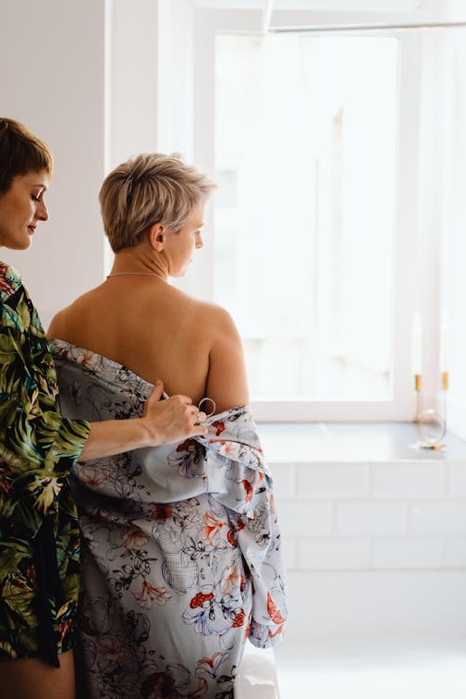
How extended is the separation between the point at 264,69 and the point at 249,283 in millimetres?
764

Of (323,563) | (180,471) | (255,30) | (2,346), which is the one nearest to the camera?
(2,346)

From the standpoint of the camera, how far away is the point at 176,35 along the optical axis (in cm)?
307

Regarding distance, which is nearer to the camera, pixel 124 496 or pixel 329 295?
pixel 124 496

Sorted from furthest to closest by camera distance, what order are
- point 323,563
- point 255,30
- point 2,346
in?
1. point 255,30
2. point 323,563
3. point 2,346

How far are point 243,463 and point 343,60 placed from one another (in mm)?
2039

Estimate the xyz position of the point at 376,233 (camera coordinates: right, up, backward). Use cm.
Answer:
(52, 42, -322)

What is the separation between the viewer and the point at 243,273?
3.23 metres

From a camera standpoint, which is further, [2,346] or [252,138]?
[252,138]

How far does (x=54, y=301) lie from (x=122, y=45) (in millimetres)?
874

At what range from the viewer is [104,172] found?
2.41 meters

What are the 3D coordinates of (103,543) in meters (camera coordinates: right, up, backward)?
(-0.24, -0.36, -1.67)

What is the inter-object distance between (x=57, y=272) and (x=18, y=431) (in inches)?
41.5

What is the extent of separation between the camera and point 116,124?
8.90ft

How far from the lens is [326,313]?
3.27 m

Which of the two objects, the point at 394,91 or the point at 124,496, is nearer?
the point at 124,496

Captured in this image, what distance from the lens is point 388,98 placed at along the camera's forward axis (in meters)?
3.20

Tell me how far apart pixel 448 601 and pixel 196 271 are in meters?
1.37

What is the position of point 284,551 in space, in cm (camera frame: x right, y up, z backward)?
(14, -55, -249)

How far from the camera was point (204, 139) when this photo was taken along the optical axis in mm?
3110

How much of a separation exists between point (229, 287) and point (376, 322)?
546mm

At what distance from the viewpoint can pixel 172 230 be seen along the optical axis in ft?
5.79

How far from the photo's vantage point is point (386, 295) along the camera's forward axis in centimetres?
322
